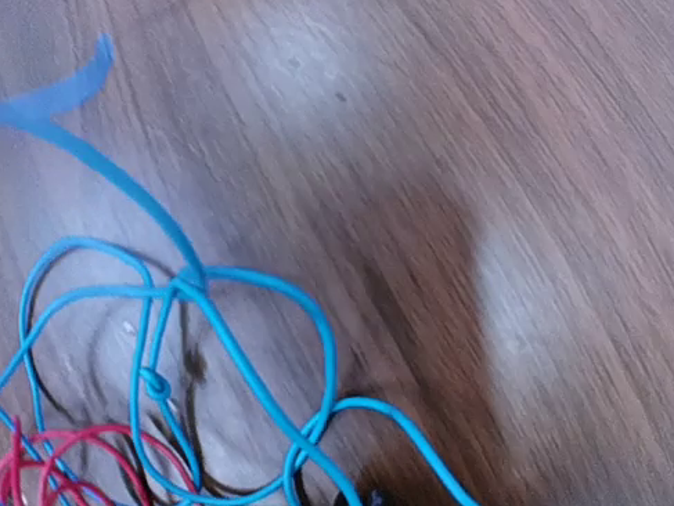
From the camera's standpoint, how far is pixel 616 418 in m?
0.086

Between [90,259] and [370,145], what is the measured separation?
0.077m

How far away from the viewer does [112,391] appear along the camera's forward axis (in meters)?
0.108

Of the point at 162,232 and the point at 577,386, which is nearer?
the point at 577,386

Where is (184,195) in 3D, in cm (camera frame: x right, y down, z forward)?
(-3.7, -1.4, 10.9)

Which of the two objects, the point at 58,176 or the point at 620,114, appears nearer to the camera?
the point at 620,114

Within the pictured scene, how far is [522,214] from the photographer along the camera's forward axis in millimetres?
94

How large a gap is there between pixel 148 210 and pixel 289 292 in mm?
42

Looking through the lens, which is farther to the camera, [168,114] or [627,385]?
[168,114]

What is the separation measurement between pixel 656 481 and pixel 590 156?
3.04 inches

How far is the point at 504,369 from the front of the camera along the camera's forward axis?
92mm

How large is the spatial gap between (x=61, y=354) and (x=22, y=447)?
0.103 ft

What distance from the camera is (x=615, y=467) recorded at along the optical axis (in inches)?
3.32

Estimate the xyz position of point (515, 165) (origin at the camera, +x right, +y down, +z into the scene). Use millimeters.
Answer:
(38, -19, 95)

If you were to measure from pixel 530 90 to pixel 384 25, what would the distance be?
38mm

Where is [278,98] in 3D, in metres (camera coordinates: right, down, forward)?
(-0.014, -0.036, 0.107)

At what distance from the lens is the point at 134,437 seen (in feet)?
0.332

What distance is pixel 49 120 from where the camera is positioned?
0.396 ft

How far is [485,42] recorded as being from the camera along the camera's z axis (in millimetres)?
99

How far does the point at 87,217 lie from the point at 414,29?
0.315 ft

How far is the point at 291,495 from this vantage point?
0.095 metres
